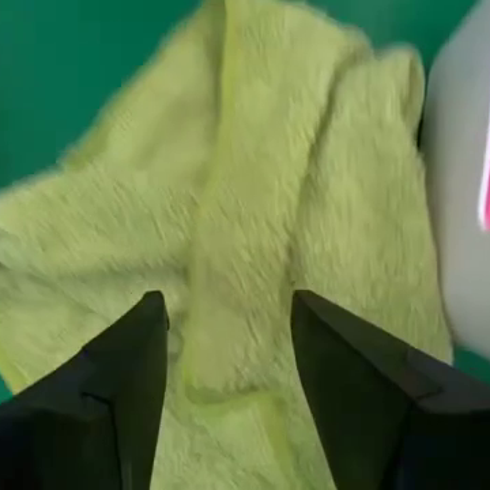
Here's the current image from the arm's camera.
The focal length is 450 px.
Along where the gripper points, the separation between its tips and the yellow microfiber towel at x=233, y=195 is 1.8 in.
